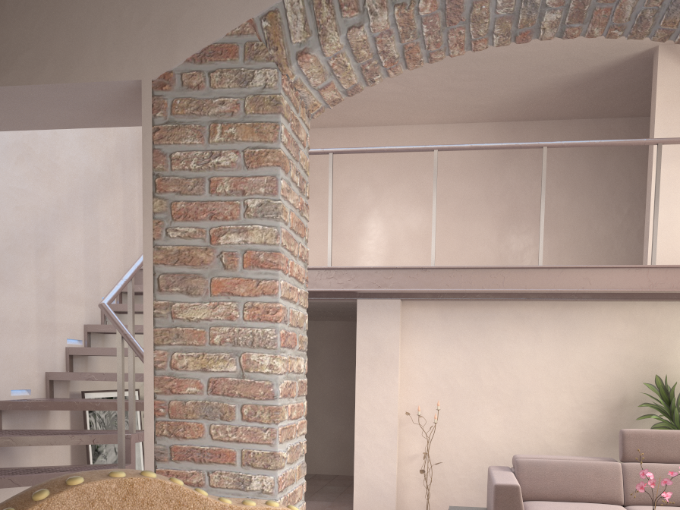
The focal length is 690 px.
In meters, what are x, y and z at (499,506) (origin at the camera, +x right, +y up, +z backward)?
(1.11, -1.71, -4.51)

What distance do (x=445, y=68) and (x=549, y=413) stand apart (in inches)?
135

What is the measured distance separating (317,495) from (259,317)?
554 cm

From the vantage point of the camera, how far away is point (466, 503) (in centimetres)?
609

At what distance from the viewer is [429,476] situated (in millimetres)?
6198

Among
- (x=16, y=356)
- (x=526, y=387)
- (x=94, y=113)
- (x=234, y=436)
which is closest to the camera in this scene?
(x=234, y=436)

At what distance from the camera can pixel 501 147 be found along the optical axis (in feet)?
19.3

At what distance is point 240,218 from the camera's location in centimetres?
225

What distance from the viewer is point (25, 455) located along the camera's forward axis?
4504 millimetres

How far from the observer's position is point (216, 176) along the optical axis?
7.48 feet

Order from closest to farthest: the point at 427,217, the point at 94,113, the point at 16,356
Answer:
the point at 94,113
the point at 16,356
the point at 427,217

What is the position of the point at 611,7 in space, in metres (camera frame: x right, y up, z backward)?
(0.84, 0.74, -2.36)

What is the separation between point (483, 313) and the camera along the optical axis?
20.9ft

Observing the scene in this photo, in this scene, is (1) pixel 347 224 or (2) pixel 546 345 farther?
(1) pixel 347 224

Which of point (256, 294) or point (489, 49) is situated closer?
point (256, 294)

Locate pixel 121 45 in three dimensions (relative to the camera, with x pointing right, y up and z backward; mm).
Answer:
(-676, 627, -2392)

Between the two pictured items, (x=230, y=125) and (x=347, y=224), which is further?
(x=347, y=224)

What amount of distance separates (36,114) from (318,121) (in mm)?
6103

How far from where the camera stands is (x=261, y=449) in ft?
6.92

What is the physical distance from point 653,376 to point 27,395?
16.8 feet

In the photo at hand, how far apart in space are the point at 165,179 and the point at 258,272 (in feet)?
1.36

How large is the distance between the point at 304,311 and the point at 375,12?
3.15 feet

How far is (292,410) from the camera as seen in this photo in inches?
89.7
